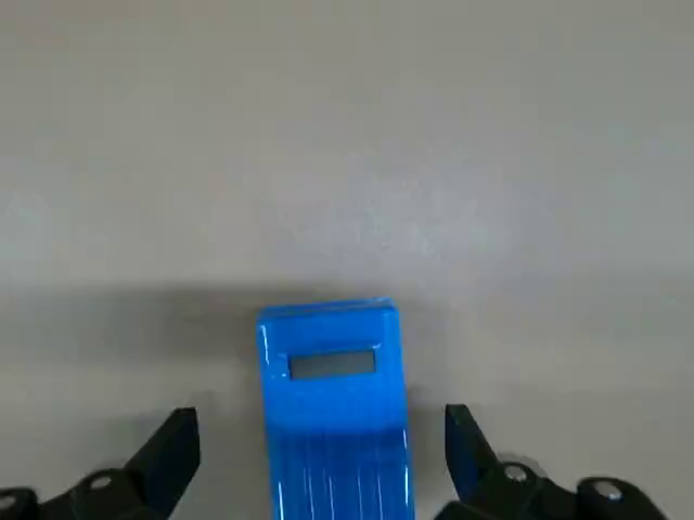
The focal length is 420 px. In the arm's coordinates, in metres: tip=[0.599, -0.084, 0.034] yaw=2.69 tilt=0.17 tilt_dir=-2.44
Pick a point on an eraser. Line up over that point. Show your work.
Eraser: at (333, 407)
Spot straight below the gripper: (325, 408)
Offset right in the image ≈ 0.003 m
Offset up in the image ≈ 0.003 m
Image right, in the arm's axes = (cos(yaw), sin(yaw)) = (cos(2.69), sin(2.69)) = (-0.900, 0.436)
Image up, in the arm's axes = (-sin(yaw), cos(yaw)) = (-0.436, -0.900)
Move = offset right × image right + offset up × image up = 0.003 × (-0.900, 0.436) + 0.003 × (-0.436, -0.900) = (-0.004, -0.001) m
Goal = tip + move = (0.599, -0.084) + (-0.004, -0.001) = (0.595, -0.085) m
Length of the move = √((-0.004)² + (-0.001)²) = 0.004 m
Already lined up (within 0.02 m)? 0.004 < 0.02, so yes
